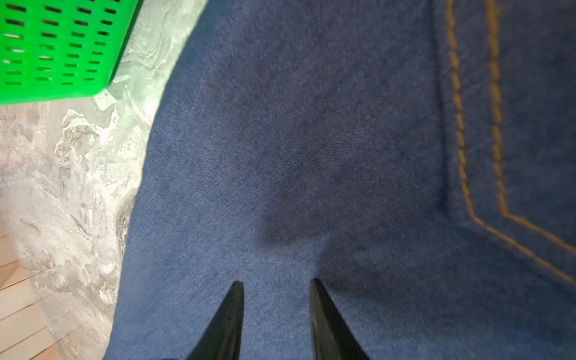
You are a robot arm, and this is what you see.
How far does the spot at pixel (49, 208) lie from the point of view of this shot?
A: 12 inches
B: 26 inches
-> A
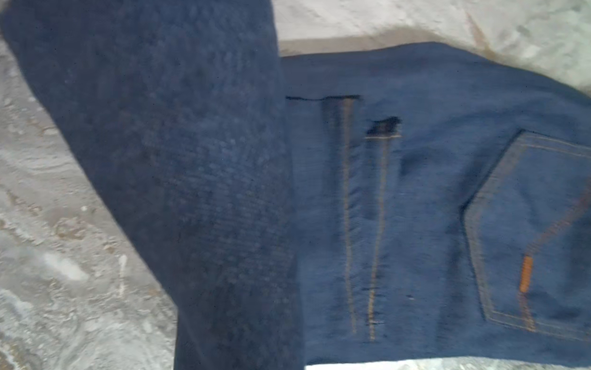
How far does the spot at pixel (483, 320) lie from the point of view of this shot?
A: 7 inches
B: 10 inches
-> B
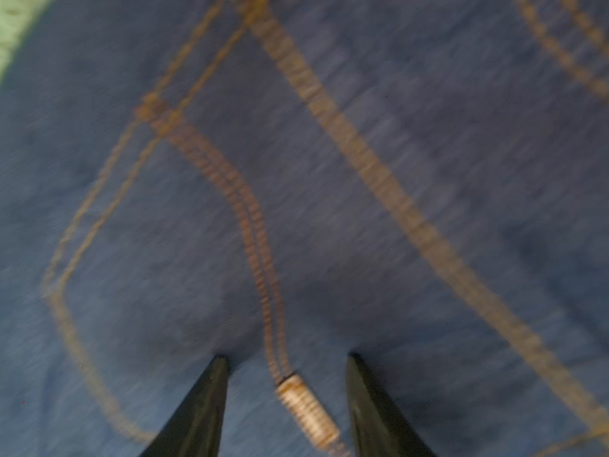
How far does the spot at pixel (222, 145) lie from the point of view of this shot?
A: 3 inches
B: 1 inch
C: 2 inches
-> A
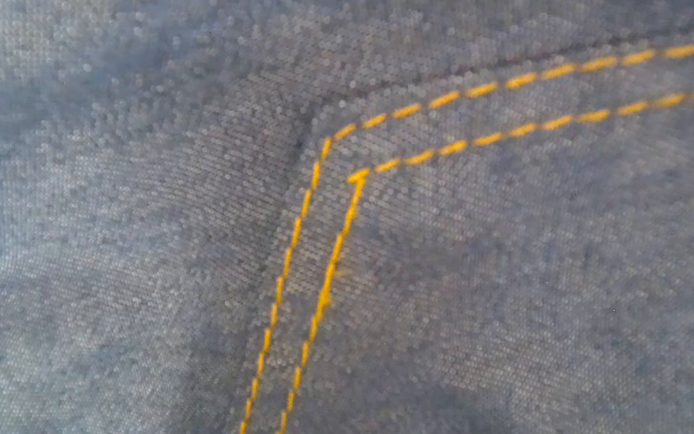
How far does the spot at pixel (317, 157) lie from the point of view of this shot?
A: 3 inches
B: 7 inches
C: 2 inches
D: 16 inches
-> A
